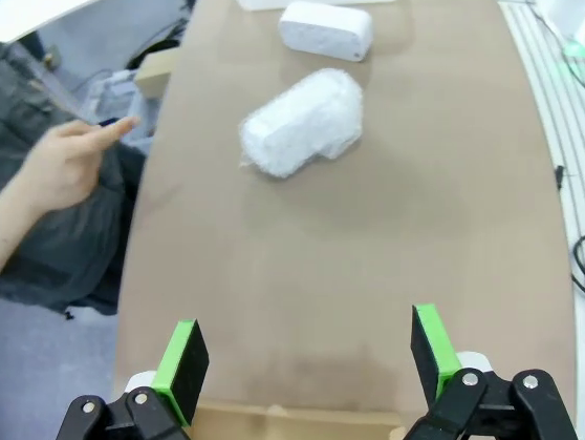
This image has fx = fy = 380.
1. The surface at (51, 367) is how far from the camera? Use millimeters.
approx. 1471 mm
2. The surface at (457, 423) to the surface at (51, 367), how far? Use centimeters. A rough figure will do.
approx. 195 cm
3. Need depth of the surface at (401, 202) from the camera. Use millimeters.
approx. 465 mm
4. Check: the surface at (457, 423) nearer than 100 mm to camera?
yes
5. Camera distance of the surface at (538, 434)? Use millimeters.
approx. 66 mm
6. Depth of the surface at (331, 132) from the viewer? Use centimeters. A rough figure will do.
approx. 46 cm
